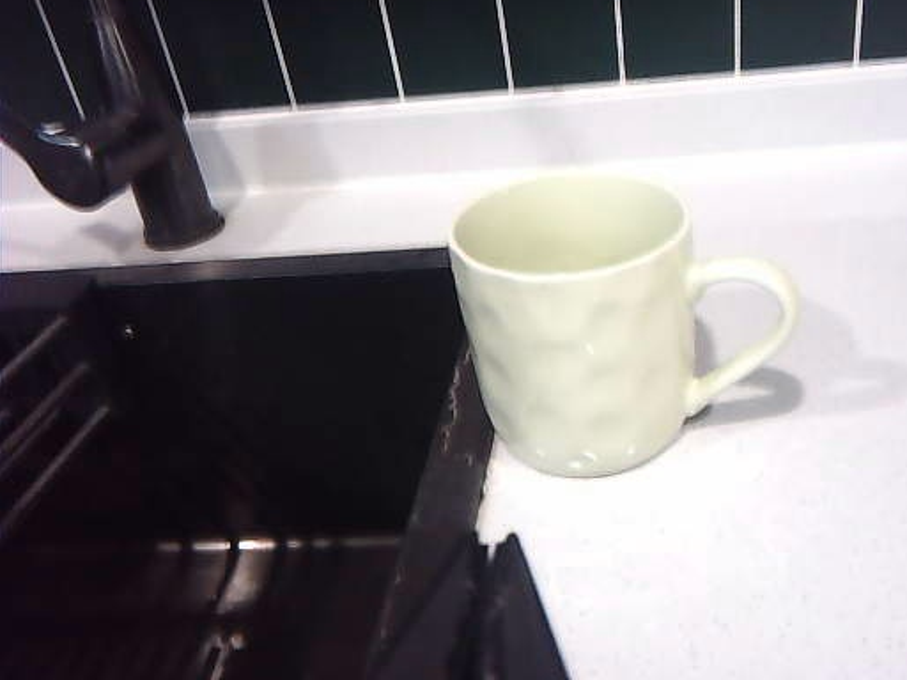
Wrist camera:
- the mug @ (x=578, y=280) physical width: 10.5 centimeters
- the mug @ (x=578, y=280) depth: 25.7 centimeters
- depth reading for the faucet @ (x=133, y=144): 47.1 centimeters
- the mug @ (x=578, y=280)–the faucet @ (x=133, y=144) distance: 34.3 centimeters
